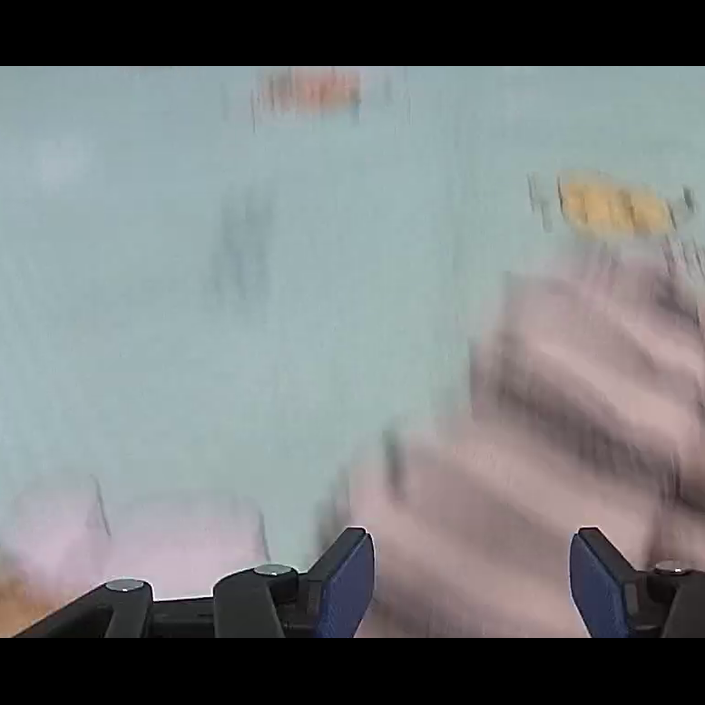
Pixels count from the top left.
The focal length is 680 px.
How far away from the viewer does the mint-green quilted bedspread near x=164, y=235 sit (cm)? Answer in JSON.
{"estimate_cm": 45.0}

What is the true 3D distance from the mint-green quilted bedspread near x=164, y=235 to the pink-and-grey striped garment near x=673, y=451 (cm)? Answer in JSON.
{"estimate_cm": 35.0}

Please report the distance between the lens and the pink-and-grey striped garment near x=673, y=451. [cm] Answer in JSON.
{"estimate_cm": 24.7}

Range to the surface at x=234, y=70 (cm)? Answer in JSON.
{"estimate_cm": 69.9}

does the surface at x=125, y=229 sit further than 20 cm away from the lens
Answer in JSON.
{"estimate": true}

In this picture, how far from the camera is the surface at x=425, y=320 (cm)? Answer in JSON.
{"estimate_cm": 37.4}

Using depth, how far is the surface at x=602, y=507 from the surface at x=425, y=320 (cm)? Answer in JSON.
{"estimate_cm": 16.7}

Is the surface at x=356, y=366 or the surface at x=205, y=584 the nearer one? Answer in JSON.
{"estimate": "surface at x=205, y=584"}

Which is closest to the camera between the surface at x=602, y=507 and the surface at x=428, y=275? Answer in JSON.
{"estimate": "surface at x=602, y=507"}

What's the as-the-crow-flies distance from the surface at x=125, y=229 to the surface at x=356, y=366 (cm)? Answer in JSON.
{"estimate_cm": 22.1}

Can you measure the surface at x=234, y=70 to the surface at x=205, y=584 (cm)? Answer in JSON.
{"estimate_cm": 60.3}

